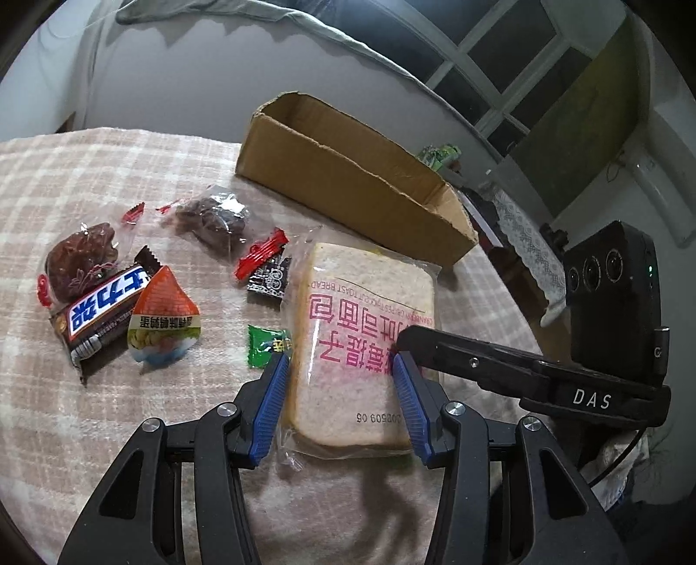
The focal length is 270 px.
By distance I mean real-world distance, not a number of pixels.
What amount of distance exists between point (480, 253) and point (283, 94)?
409mm

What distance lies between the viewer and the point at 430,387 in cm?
9.0

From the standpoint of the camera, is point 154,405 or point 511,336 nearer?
point 154,405

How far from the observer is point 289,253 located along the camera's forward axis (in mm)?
186

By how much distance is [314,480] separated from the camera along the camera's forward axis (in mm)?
112

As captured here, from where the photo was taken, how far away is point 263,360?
0.138 meters

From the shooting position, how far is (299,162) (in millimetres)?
204

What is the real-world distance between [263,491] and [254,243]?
146 millimetres

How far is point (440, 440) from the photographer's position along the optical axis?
0.217ft

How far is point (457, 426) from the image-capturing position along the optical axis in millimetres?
67

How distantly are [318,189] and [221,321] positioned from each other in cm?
14.3

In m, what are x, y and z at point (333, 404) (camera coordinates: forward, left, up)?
(0.100, 0.004, -0.046)

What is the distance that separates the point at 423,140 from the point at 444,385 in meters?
0.891

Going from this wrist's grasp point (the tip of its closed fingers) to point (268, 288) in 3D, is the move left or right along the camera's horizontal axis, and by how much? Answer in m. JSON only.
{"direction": "left", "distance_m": 0.046}

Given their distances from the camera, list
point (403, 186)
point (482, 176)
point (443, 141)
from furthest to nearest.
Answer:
point (482, 176) > point (443, 141) > point (403, 186)

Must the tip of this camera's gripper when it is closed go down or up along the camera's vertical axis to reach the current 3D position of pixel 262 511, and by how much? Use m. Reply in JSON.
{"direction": "down", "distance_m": 0.069}

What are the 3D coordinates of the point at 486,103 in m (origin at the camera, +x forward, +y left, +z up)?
(1.490, -1.118, 1.446)

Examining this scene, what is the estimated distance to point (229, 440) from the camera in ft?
0.209

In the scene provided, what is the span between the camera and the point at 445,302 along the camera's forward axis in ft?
0.910

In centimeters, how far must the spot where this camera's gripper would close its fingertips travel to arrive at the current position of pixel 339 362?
2.2

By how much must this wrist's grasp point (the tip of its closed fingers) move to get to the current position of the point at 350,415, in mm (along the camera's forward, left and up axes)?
(-29, -3, -17)

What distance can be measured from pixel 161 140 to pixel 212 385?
0.239 meters

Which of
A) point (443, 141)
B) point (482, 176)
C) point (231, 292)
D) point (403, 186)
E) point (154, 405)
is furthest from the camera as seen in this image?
point (482, 176)

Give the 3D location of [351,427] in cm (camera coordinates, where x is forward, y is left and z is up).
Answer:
(9.9, -0.4, -5.6)

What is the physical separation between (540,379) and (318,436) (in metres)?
0.087

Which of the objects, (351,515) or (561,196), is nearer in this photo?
(351,515)

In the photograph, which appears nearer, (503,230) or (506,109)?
(503,230)
